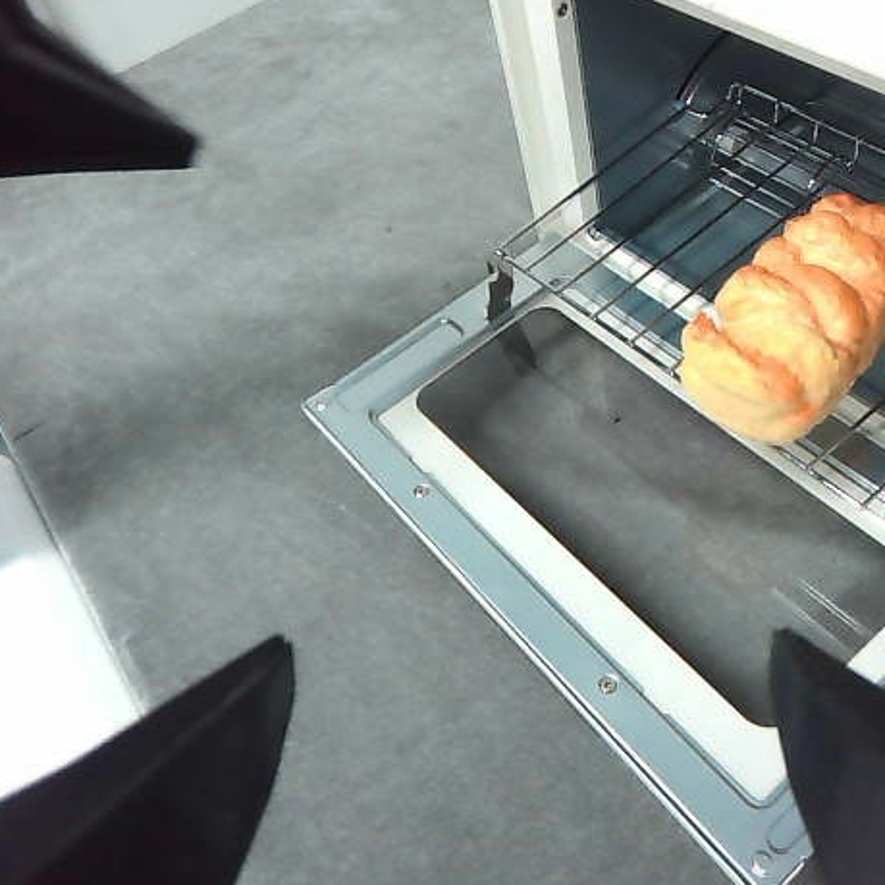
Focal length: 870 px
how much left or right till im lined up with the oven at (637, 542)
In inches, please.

right: 1.9

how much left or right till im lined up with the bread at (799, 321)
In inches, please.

right: 3.6

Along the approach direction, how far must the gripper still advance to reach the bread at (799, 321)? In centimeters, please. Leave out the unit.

19.1

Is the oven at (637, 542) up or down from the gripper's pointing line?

down

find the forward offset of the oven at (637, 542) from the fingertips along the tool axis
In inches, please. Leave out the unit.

9.9

